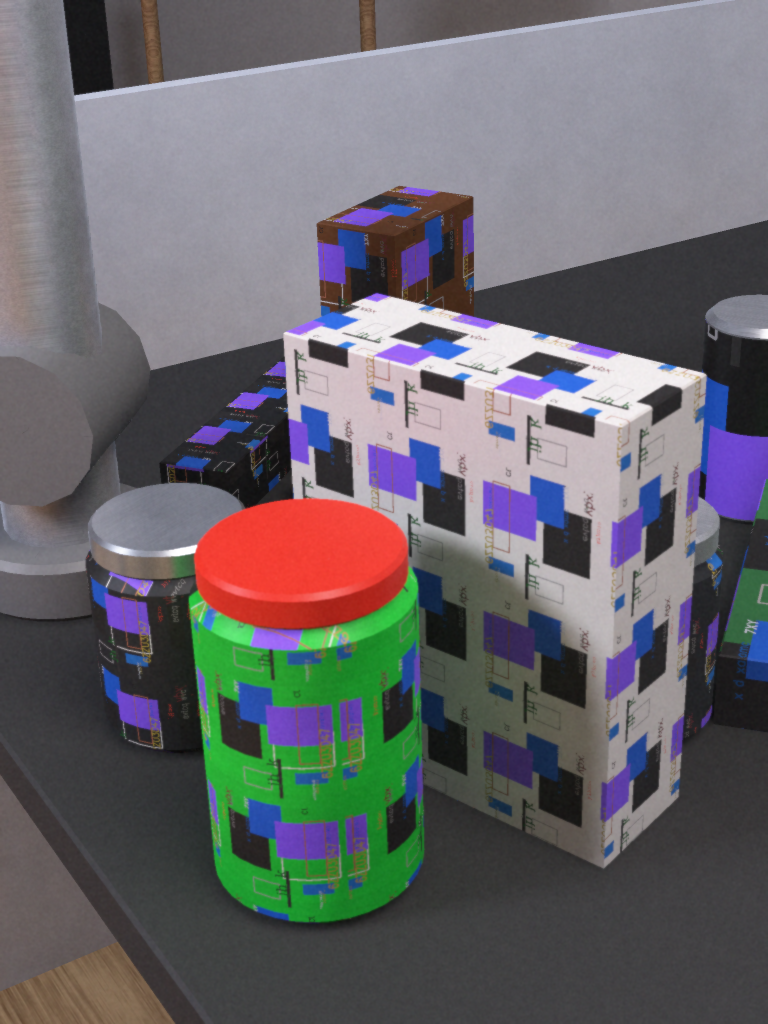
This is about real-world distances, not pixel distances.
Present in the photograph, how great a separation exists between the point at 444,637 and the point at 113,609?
0.153m

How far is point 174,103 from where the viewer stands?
48.44 inches

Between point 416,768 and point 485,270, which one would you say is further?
point 485,270

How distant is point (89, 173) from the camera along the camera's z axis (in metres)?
1.214

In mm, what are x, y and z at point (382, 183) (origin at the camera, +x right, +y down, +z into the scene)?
(-1, -283, 1361)

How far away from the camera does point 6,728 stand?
765mm

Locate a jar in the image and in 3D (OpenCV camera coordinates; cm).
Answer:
[150, 609], at (-10.4, 4.3, 70.0)

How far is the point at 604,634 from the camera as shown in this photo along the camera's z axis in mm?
609

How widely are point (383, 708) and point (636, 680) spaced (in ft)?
0.357

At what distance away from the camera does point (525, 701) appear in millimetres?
651

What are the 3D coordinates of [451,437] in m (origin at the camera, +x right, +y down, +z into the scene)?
(0.027, -0.029, 0.623)

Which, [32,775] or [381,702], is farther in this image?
[32,775]

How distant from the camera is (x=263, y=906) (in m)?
0.630

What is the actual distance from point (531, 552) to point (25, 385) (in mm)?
309

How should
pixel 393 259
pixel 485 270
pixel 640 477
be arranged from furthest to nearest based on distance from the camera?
pixel 485 270 → pixel 393 259 → pixel 640 477

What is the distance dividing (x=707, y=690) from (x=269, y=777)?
0.235 meters

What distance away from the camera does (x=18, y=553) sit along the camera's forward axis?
851 millimetres

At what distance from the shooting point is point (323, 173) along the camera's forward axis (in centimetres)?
132.6
